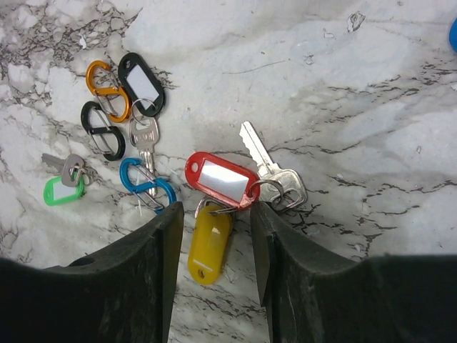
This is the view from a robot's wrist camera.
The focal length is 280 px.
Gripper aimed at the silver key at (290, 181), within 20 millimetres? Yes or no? no
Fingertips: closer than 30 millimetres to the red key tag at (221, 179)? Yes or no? yes
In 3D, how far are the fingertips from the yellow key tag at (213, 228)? 16 millimetres
